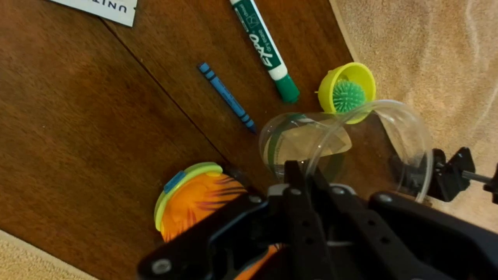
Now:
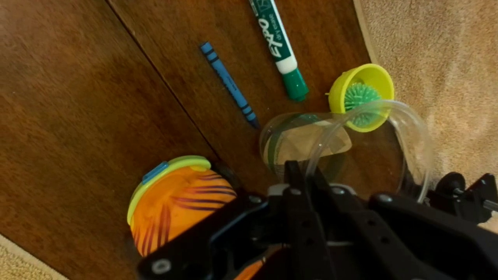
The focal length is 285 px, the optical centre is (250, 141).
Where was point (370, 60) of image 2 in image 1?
[351, 57]
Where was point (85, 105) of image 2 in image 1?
[106, 130]
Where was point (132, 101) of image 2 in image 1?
[146, 121]
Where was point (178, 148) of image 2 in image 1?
[191, 157]
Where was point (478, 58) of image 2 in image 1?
[447, 43]
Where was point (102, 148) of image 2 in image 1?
[125, 166]
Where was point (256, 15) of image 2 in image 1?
[247, 31]
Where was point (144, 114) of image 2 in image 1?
[158, 130]
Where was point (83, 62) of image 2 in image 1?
[100, 92]
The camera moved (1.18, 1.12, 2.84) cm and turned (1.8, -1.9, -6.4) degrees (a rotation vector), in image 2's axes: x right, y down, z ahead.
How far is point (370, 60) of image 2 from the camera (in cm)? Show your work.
Match in image 1: (351, 57)
Lens distortion: small
Corrected for the turn = (351, 57) rotated by (-1.8, 1.9, 6.4) degrees = (369, 78)
Disparity in y = 78 - 60 = 18 px
Pixels from centre = 78 - 141 = -63 px
Depth = (focal length * move down - pixels from centre * move ahead) / disparity = (285 * 1.12 - (-63) * 2.84) / 18 = (319.2 - (-178.92)) / 18 = 498.12 / 18 = 27.7 cm
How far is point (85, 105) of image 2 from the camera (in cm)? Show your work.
Match in image 1: (106, 130)
Lens distortion: small
Corrected for the turn = (106, 130) rotated by (-1.8, 1.9, 6.4) degrees = (119, 124)
Disparity in x = 119 - 85 = 34 px
Pixels from centre = 119 - 250 = -131 px
Depth = (focal length * move right - pixels from centre * move ahead) / disparity = (285 * 1.18 - (-131) * 2.84) / 34 = (336.3 - (-372.04)) / 34 = 708.34 / 34 = 20.8 cm
